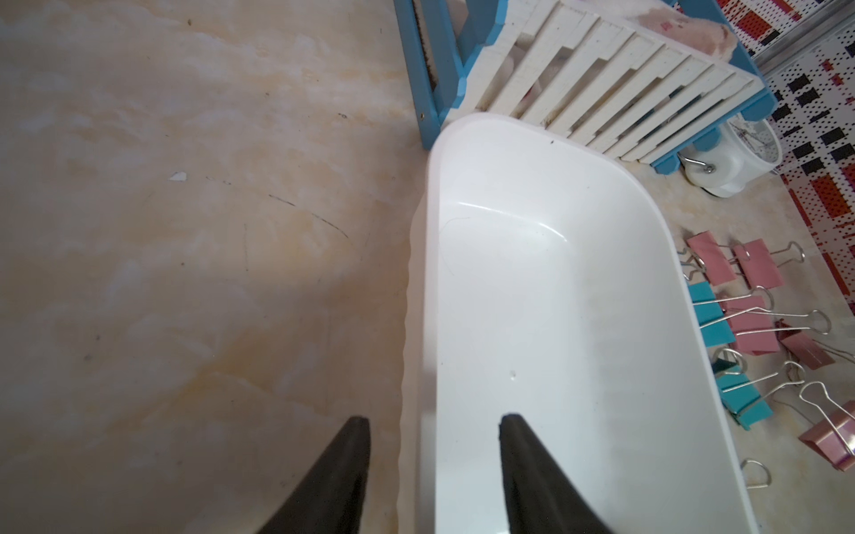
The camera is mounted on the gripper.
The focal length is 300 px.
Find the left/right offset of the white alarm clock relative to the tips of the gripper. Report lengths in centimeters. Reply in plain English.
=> Looks like 34.6 centimeters to the right.
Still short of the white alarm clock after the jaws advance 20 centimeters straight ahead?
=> yes
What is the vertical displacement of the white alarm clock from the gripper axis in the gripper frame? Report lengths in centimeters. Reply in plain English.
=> Go 4.1 centimeters up.
